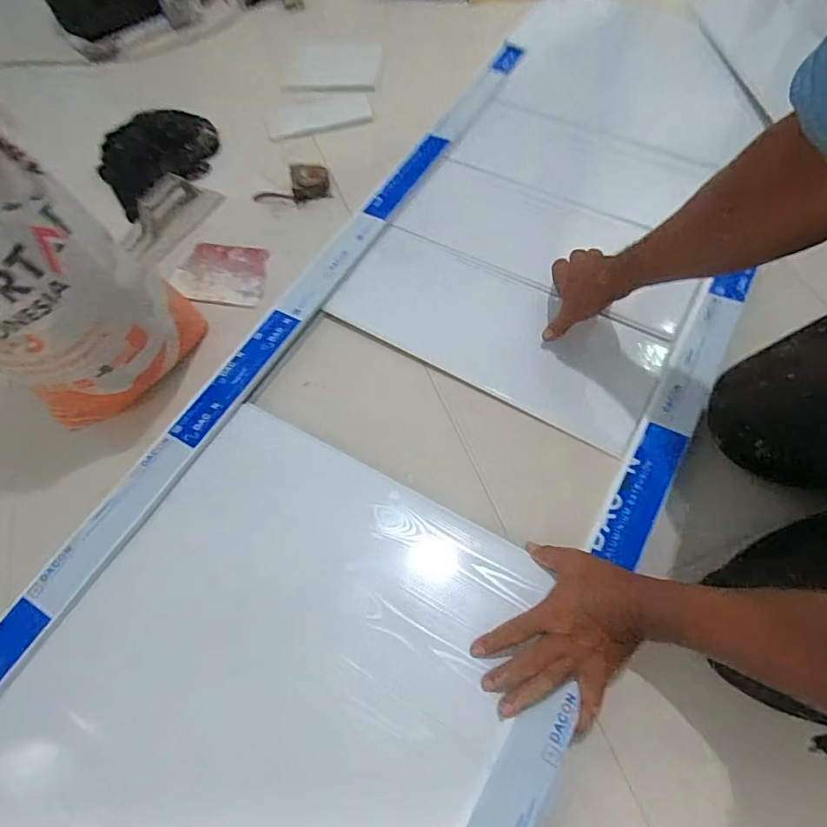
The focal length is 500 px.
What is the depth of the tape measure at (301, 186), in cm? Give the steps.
Endpoints: (253, 195), (331, 195)
True size ≈ 14.4 cm
Size in pixels = 331 - 253 = 78 px
Depth = focal length * true size / size in pixels = 500 * 14.4 / 78 = 92.3 cm
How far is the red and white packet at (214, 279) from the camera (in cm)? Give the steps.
Endpoints: (171, 274), (265, 285)
True size ≈ 16.3 cm
Size in pixels = sqrt((265 - 171)^2 + (285 - 274)^2) = 95 px
Depth = focal length * true size / size in pixels = 500 * 16.3 / 95 = 85.8 cm
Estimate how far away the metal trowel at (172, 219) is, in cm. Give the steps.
Endpoints: (130, 251), (198, 187)
True size ≈ 16.7 cm
Size in pixels = sqrt((198 - 130)^2 + (251 - 187)^2) = 93 px
Depth = focal length * true size / size in pixels = 500 * 16.7 / 93 = 89.8 cm
